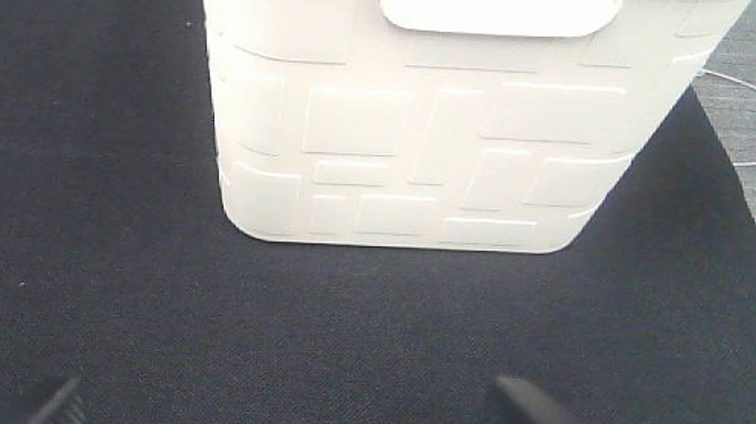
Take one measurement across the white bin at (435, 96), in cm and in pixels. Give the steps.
Actual size ≈ 20.8 cm
Edges: (210, 75), (695, 75)
Apparent size = 695 - 210 = 485 px
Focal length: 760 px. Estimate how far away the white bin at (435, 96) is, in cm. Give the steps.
Distance = focal length * actual size / apparent size = 760 * 20.8 / 485 = 32.6 cm
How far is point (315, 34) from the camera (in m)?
0.307
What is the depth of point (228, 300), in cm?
42.2
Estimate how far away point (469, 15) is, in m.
0.291
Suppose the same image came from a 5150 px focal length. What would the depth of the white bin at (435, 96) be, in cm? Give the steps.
Distance = focal length * actual size / apparent size = 5150 * 20.8 / 485 = 220.9 cm
